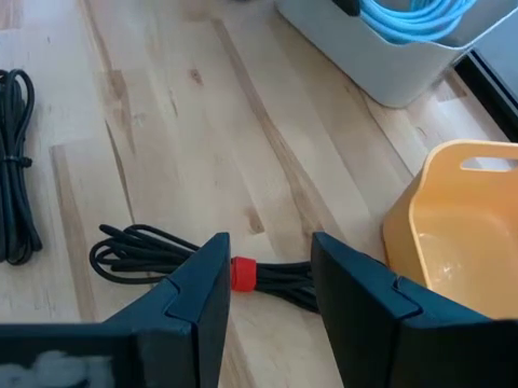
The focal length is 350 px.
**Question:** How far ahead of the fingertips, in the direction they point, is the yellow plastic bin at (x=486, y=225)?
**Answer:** About 163 mm.

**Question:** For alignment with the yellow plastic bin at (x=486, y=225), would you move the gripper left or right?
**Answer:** Right.

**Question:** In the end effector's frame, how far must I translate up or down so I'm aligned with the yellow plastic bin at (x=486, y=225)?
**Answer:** Down by 71 mm.

